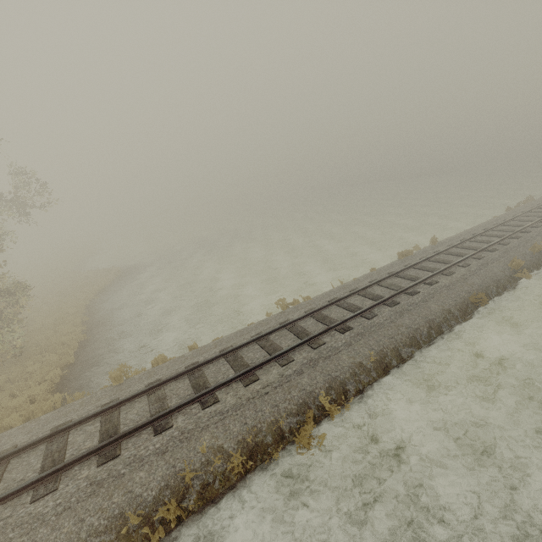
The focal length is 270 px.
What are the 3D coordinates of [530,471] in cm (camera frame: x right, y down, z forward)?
(596, 460, 623)

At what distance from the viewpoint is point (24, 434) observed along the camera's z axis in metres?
8.69

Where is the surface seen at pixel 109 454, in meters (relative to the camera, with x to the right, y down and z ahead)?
(-4.28, 4.87, 7.19)

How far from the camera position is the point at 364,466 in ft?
22.6

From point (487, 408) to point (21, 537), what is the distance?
11996 mm

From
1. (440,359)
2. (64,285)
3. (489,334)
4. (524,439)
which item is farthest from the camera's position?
(64,285)

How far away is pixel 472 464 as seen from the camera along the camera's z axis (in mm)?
6547

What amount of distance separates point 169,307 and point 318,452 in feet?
45.4

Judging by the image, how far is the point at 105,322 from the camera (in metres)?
17.6

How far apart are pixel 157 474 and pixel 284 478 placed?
10.3 ft

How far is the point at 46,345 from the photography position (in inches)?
584

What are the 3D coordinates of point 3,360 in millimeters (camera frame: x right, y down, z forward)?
(-12856, 4299, 13039)

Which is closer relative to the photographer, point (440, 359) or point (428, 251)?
point (440, 359)

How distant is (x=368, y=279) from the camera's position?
581 inches

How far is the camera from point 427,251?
17438mm

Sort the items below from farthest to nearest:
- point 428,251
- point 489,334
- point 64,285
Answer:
point 64,285 → point 428,251 → point 489,334

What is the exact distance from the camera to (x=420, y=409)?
8.20 metres

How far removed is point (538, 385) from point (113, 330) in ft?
63.6

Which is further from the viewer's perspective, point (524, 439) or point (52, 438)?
point (52, 438)

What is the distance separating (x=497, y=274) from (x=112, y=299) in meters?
25.3

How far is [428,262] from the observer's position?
15.4 metres

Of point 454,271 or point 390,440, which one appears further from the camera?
point 454,271
